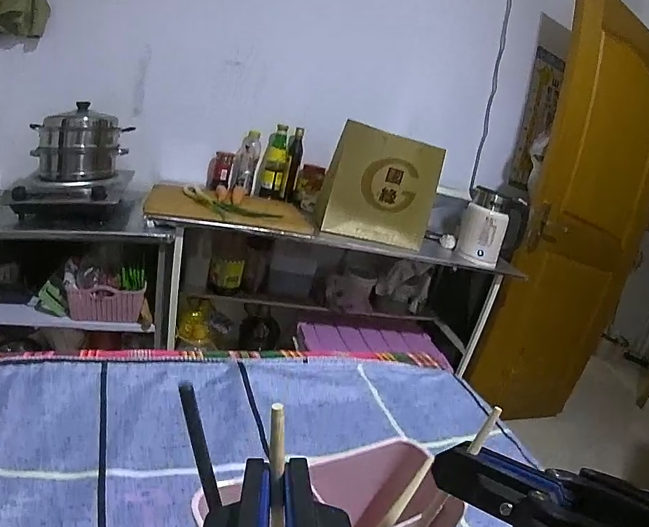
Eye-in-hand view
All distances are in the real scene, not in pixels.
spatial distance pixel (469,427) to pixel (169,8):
4.8 ft.
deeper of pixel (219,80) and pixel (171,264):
Pixel (219,80).
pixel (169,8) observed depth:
3.9 ft.
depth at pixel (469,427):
1.7 ft.
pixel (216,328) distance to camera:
4.9 ft.
